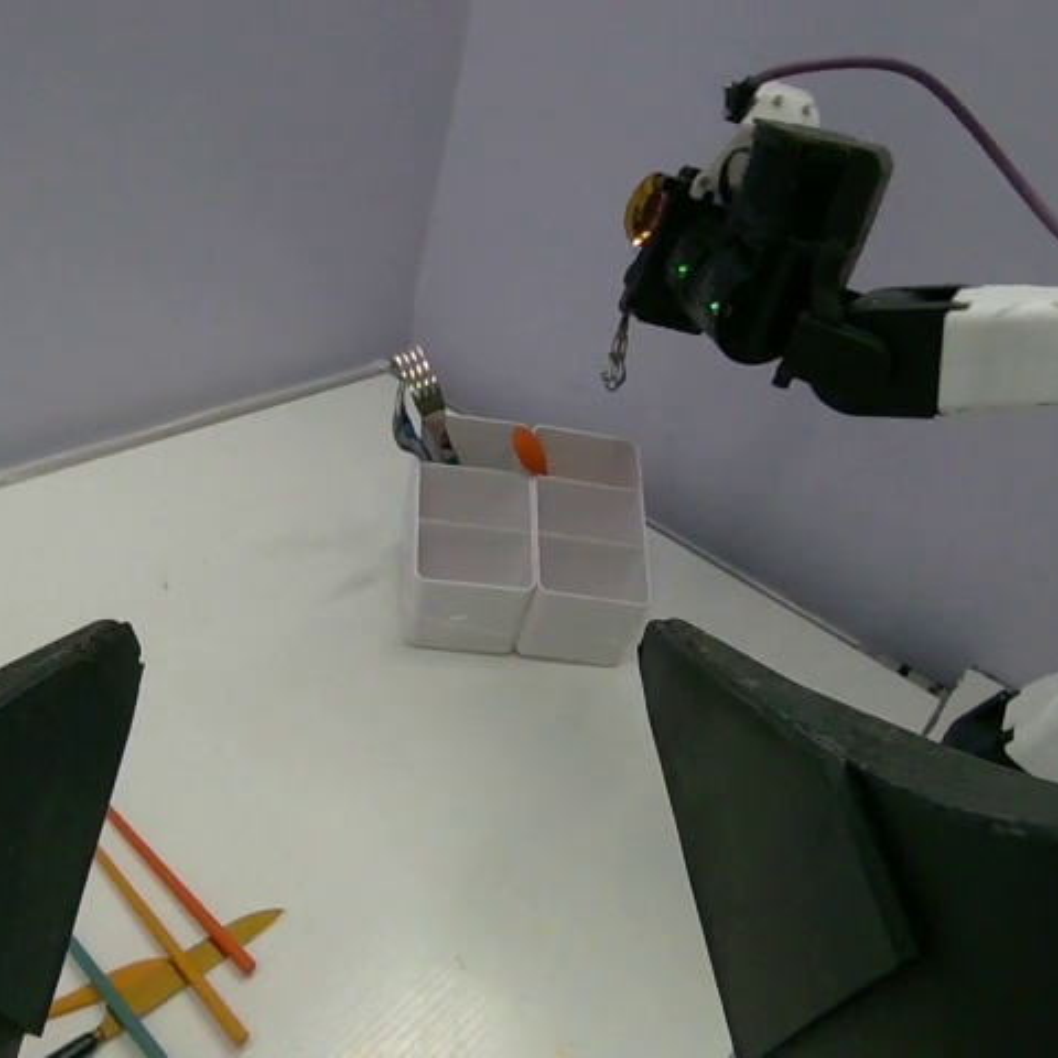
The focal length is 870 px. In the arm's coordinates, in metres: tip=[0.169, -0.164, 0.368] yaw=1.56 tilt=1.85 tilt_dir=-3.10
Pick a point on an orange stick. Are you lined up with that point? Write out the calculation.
Orange stick: pixel (225, 942)
Where the gripper would land if it went straight down: below the picture
Gap right in the picture: about -0.039 m
Gap up in the picture: about 0.144 m
Picture right, in the arm's axes = (cos(yaw), sin(yaw)) = (cos(1.56), sin(1.56)) = (0.011, 1.000)
Picture up, in the arm's axes = (-sin(yaw), cos(yaw)) = (-1.000, 0.011)
Move = gap right * picture right + gap up * picture up = -0.039 * (0.011, 1.000) + 0.144 * (-1.000, 0.011) = (-0.144, -0.037) m
New position = tip + move = (0.169, -0.164) + (-0.144, -0.037) = (0.025, -0.201) m
Distance to move = sqrt((-0.144)^2 + (-0.037)^2) = 0.149 m
Lined up (within 0.02 m)? 0.149 >= 0.02, so no
